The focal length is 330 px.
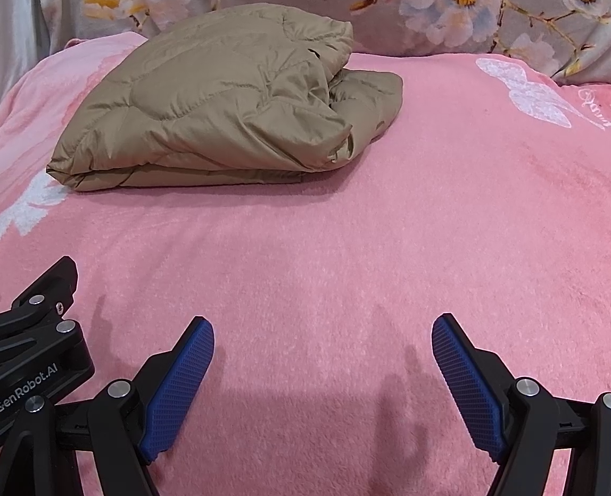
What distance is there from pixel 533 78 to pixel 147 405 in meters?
0.745

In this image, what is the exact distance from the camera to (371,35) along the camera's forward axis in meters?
0.536

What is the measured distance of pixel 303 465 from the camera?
108 mm

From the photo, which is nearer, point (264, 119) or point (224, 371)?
point (224, 371)

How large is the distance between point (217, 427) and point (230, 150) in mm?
158

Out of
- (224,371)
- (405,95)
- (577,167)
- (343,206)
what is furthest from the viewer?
(405,95)

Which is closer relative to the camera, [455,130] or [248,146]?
[248,146]

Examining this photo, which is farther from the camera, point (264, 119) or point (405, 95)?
point (405, 95)

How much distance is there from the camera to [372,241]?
0.194m

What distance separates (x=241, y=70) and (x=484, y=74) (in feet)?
1.597

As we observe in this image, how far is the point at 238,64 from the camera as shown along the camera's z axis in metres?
0.219

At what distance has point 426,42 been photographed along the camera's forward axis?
535 millimetres

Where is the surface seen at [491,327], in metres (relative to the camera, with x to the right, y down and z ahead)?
(0.093, 0.041, 0.145)

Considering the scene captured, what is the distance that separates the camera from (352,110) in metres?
0.285

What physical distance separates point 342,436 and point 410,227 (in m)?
0.133

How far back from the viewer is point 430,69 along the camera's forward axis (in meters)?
0.439

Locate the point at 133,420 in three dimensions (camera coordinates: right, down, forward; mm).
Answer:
(-42, 42, 65)

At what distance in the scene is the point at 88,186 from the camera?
0.245 m

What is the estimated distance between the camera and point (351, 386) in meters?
0.132

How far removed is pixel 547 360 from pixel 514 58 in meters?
0.697

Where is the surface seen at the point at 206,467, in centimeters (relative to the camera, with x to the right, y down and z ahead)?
(-4.1, 8.8, 10.7)

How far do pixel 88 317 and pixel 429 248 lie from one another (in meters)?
0.206

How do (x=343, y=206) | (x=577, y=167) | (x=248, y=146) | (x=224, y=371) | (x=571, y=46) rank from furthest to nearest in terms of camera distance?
(x=571, y=46)
(x=577, y=167)
(x=343, y=206)
(x=248, y=146)
(x=224, y=371)
